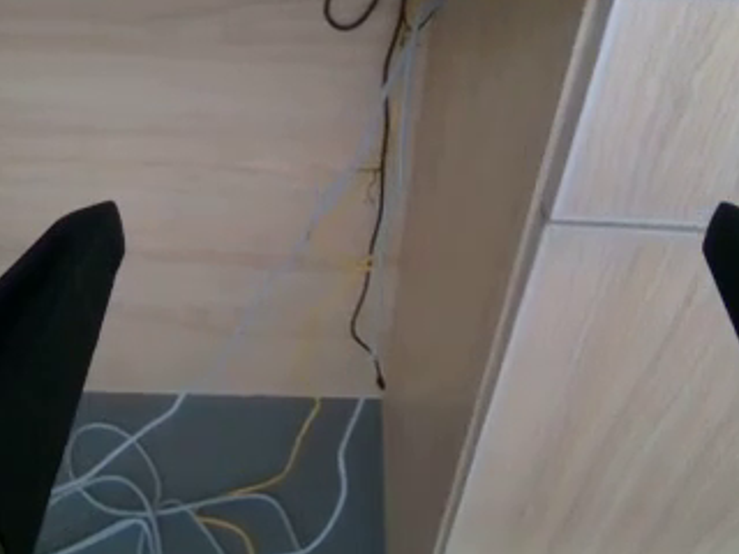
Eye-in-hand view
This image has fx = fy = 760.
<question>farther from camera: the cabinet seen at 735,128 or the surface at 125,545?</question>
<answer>The surface at 125,545, it's more distant.</answer>
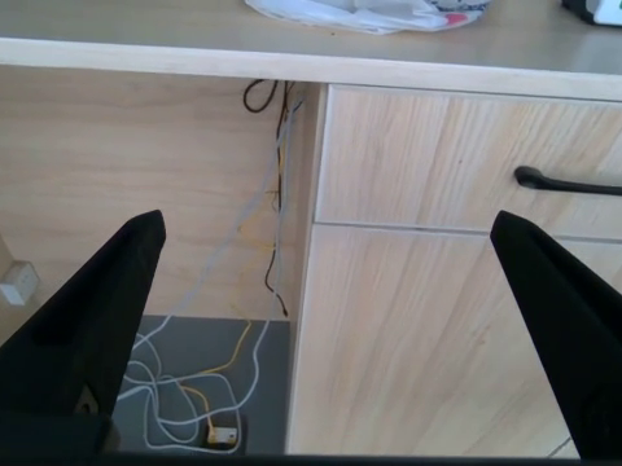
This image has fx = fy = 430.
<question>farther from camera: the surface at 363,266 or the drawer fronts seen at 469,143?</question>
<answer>The surface at 363,266, it's more distant.</answer>
